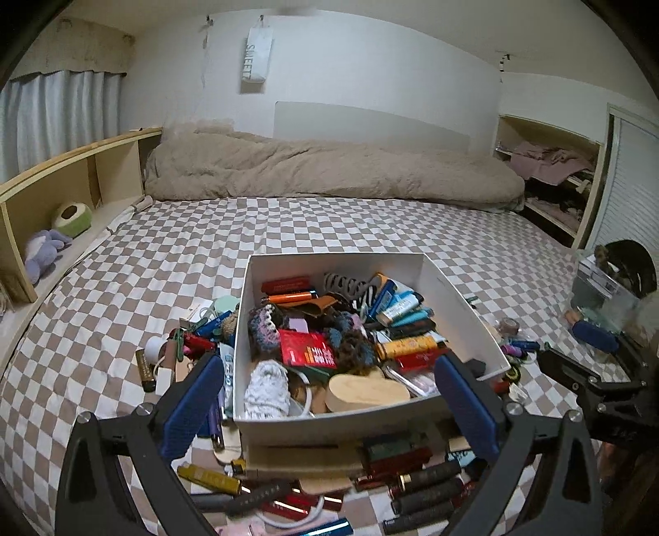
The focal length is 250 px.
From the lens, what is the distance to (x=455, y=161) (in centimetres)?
109.9

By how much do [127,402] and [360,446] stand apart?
0.310 metres

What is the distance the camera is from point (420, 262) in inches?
17.25

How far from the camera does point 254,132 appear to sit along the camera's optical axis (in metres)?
1.057

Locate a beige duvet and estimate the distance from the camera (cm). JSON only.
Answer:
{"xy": [329, 173], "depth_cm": 97.3}

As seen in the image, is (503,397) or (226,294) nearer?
(503,397)

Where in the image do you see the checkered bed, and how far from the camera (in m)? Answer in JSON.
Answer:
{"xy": [288, 222], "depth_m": 0.746}

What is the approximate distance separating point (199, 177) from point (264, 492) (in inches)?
39.26

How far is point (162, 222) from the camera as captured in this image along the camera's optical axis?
673mm

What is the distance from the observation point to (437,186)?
1.002 meters

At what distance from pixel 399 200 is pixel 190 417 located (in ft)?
3.663

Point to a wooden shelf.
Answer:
(61, 185)

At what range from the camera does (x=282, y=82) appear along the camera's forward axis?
929 millimetres

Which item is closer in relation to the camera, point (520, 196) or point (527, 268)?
point (527, 268)

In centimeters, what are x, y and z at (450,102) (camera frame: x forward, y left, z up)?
(107.4, -72.5, 105.2)

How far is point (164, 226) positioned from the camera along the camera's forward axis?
65.9 centimetres

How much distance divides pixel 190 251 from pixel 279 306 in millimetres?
355

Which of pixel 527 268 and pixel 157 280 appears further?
pixel 527 268

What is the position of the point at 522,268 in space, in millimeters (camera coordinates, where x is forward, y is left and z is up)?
(660, -652, 46)

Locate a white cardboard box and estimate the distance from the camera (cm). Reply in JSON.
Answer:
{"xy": [461, 305], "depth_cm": 33.6}

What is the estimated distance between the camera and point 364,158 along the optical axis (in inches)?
39.66

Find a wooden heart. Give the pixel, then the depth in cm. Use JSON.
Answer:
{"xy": [366, 391], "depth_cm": 24.6}
